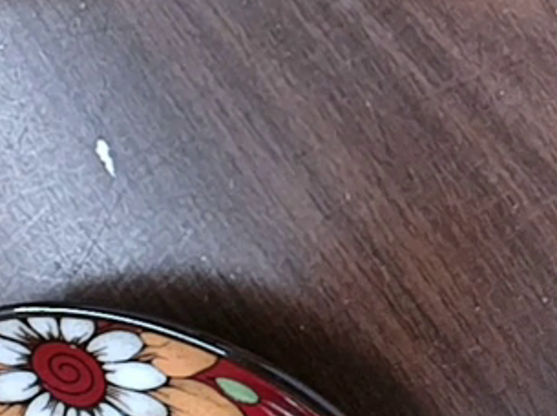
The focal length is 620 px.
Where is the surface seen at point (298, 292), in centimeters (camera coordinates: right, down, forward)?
(0.4, 1.9, 13.8)

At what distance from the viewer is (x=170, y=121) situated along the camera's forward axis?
139mm

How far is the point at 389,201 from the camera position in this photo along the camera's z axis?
13.3 centimetres

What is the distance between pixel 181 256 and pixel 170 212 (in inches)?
0.41

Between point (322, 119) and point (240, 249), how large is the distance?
3.4cm

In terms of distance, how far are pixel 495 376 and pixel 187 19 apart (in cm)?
10.8

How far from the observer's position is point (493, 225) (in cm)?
13.1

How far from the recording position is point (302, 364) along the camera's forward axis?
139mm

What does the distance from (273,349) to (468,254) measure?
0.159ft

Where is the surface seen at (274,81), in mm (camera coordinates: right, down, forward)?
(-1, -28, 135)

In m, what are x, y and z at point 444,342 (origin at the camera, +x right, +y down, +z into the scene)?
(0.037, 0.031, 0.134)

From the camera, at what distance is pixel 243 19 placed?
0.135m

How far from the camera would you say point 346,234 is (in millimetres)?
135

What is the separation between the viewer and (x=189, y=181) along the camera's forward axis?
139 mm

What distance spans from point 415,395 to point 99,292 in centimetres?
7.7

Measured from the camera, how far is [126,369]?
131 millimetres

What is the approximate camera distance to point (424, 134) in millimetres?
131

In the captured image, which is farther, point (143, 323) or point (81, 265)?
point (81, 265)

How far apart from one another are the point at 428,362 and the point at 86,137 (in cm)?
9.4
